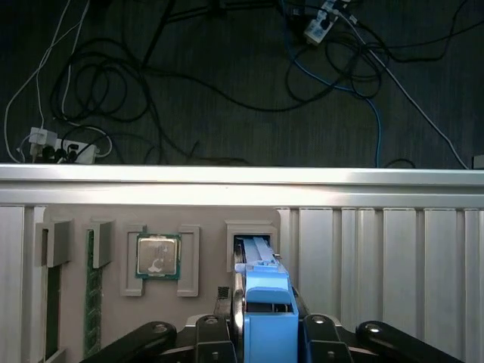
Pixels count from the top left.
Input: If the camera focused exactly on the power strip, would the processor chip at (157, 255) be blurred because it lies behind the focus or in front of the focus?
Output: In front of the focus
Input: Suppose the image is rotated 180 degrees. Which of the processor chip at (157, 255) or the power strip would end up nearer the bottom edge?
Output: The power strip
